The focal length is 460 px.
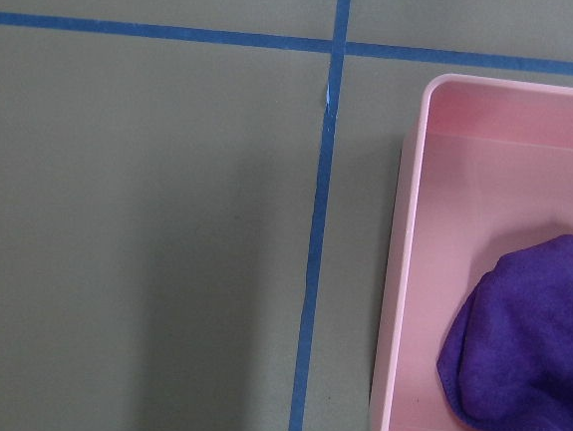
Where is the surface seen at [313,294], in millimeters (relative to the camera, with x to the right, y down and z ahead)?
(21, 61, 353)

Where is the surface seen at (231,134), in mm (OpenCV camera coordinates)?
(-43, -63, 358)

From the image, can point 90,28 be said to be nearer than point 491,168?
No

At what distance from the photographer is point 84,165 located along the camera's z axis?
1.196 feet

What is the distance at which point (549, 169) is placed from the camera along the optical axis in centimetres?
33.8

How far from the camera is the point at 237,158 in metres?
0.358

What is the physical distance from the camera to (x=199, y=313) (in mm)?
358

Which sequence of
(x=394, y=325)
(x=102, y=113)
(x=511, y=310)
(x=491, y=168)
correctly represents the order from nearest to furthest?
(x=394, y=325) → (x=511, y=310) → (x=491, y=168) → (x=102, y=113)

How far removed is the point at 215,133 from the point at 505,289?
0.238m

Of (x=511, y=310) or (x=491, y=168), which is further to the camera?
(x=491, y=168)

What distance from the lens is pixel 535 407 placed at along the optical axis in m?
0.320

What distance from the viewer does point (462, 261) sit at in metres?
0.343

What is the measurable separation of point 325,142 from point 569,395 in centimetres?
24.7

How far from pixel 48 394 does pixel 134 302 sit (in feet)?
0.327

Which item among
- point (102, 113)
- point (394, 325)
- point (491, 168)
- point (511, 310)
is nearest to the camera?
point (394, 325)

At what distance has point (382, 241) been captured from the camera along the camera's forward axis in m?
0.350

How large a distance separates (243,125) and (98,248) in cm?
14.9

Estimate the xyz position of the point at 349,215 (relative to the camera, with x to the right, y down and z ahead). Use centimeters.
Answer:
(4.8, 0.0, 35.2)

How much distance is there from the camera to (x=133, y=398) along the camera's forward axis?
1.184 feet

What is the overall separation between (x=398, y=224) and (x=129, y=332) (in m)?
0.222

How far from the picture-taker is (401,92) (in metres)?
0.350

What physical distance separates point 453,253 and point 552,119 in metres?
0.114

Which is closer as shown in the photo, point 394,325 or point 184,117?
point 394,325
